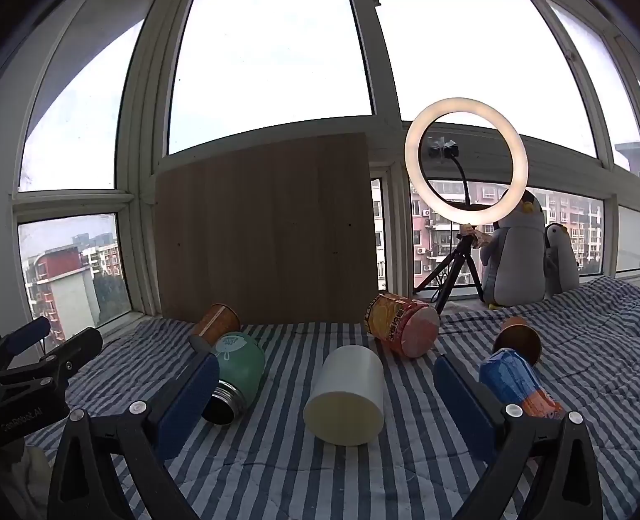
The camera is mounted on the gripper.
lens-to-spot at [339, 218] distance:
506 millimeters
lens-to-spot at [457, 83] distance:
494 millimeters
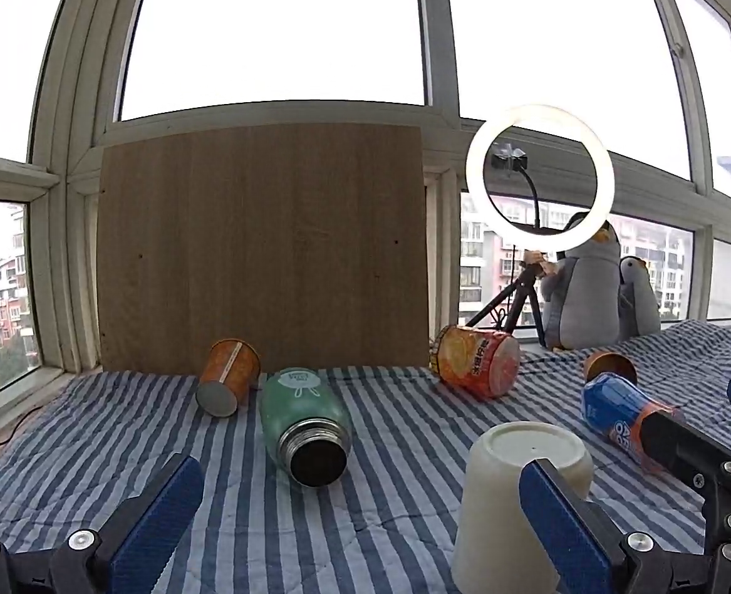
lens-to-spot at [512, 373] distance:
465 millimeters
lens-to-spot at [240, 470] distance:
301 millimeters
